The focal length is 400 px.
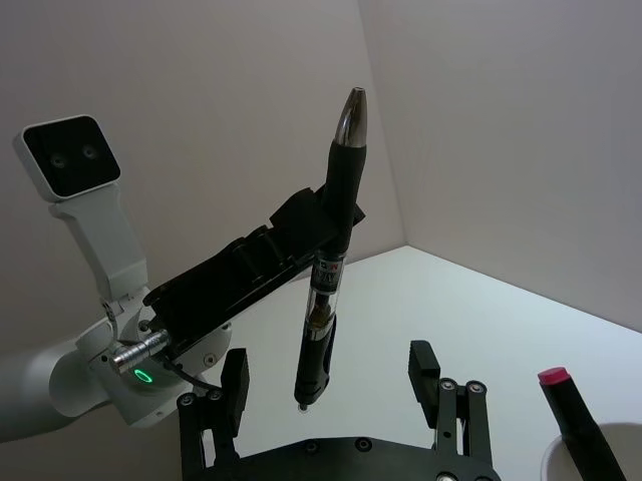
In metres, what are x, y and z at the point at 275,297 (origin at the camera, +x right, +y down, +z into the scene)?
(-0.087, 0.112, 0.791)

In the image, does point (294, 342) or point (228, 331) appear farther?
point (294, 342)

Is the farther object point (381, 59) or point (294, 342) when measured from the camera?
point (381, 59)

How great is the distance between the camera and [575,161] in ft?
1.452

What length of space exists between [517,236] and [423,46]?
1.080 feet

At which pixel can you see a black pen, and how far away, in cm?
[331,265], 14.0 cm

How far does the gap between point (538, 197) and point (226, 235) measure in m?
0.547

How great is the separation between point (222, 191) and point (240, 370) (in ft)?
2.134

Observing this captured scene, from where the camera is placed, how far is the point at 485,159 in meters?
0.573

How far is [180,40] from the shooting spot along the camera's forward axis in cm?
68.3

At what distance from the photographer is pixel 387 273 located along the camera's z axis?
2.515 feet

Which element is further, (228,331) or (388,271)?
(388,271)

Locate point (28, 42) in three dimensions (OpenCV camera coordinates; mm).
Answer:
(-468, -320, 632)

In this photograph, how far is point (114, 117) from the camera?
688 millimetres

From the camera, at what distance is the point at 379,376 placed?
47.6cm

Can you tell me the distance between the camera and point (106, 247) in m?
0.243

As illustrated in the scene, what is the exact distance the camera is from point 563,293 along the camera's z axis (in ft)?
1.692

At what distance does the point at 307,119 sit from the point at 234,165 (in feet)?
0.553
